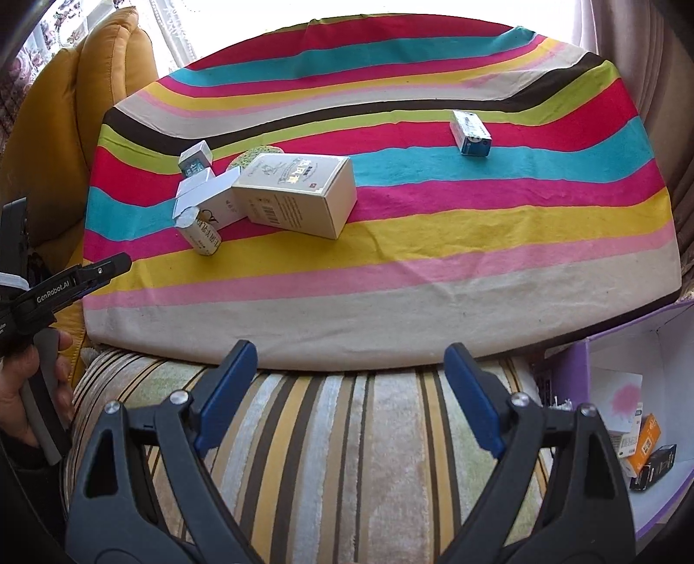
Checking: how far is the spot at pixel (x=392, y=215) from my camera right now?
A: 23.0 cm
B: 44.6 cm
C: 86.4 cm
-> A: 23.0 cm
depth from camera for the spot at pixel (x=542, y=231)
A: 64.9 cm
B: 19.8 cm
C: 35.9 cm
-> B: 19.8 cm
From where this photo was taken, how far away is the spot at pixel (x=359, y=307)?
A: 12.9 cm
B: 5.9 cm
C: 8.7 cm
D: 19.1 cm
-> D: 19.1 cm
